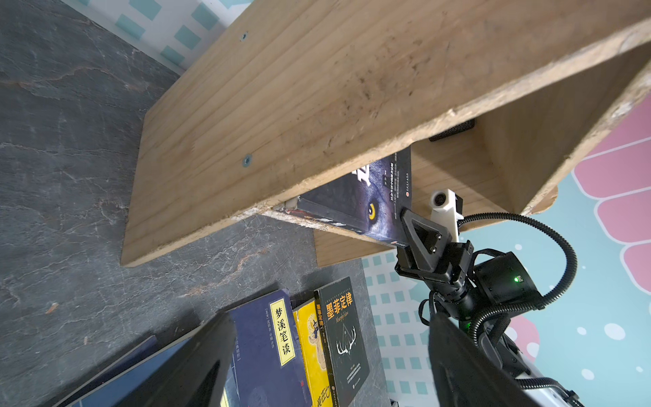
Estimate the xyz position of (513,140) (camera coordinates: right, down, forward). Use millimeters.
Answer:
(226, -64, 279)

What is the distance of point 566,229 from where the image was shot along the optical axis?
0.59 meters

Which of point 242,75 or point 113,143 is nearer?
point 242,75

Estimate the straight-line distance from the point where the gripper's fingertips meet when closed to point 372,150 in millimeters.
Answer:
80

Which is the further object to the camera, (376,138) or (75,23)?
(75,23)

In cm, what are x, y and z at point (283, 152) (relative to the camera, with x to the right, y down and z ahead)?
(-3.1, -2.7, 15.1)

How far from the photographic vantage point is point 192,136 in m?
0.23

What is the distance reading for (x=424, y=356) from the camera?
2.273 feet

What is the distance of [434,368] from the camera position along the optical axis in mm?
84

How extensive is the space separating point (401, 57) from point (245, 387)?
40.3cm

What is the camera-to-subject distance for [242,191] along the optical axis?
16.6 cm

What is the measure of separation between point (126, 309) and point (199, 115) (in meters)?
0.21

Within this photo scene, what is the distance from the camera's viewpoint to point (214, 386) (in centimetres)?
8.4

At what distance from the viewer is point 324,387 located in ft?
1.39

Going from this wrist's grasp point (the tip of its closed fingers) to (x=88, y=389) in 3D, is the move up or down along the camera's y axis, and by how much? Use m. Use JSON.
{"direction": "down", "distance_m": 0.110}

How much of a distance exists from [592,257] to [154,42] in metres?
1.02

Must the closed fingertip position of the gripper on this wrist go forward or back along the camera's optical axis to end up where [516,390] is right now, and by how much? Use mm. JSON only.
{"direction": "back", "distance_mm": 40}

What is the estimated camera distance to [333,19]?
0.15 m

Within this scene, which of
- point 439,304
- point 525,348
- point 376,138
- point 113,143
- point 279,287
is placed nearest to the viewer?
point 376,138

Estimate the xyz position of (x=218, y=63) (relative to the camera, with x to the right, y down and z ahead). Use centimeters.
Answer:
(-11.5, -12.8, 23.4)

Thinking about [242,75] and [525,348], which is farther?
[525,348]

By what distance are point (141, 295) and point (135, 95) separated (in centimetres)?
25.3

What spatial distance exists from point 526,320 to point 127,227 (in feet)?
2.81

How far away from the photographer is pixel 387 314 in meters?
0.77

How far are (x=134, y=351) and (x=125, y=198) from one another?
0.16 metres

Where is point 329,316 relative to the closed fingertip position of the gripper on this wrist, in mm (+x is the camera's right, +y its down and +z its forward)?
(-1, 182, 380)

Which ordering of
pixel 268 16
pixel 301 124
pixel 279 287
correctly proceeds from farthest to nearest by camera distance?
pixel 279 287 → pixel 268 16 → pixel 301 124
